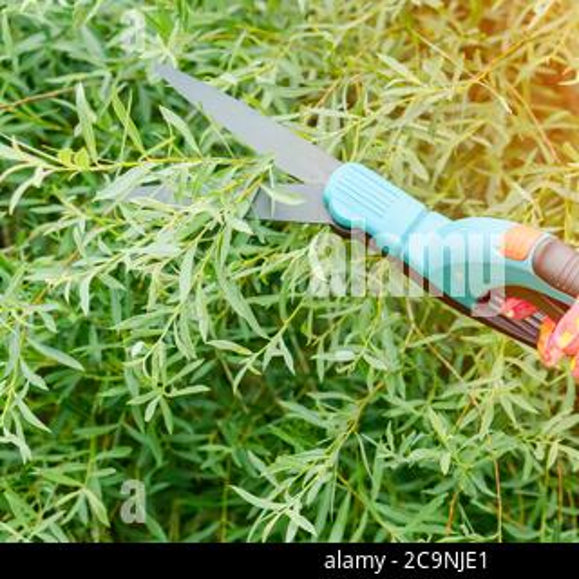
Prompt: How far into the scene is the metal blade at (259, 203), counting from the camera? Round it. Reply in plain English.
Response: The camera sees the metal blade at (259, 203) at a depth of 111 cm.

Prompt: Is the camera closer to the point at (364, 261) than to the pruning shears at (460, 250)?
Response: no

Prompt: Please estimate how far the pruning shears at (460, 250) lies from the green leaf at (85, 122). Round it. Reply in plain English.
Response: Going straight from the pruning shears at (460, 250) to the green leaf at (85, 122) covers 24 cm.

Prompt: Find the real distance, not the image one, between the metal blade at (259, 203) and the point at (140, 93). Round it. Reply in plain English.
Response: A string stretched from the metal blade at (259, 203) to the point at (140, 93) would measure 23 cm.

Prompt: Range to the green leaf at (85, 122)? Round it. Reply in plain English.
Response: From where the picture was taken, the green leaf at (85, 122) is about 111 cm away.

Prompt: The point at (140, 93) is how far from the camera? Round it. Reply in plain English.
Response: From where the picture was taken, the point at (140, 93) is about 131 cm away.

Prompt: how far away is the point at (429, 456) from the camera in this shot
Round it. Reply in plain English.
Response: Measured from the camera, the point at (429, 456) is 117 cm away.

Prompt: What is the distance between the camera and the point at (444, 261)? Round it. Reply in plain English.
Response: Seen from the camera, the point at (444, 261) lies at a depth of 102 cm.

